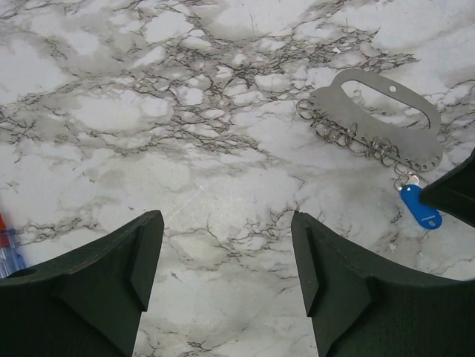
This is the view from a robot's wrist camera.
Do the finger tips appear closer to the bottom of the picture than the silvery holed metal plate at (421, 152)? Yes.
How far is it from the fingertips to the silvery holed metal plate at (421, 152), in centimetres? About 25.6 cm straight-line.
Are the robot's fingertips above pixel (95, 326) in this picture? Yes.
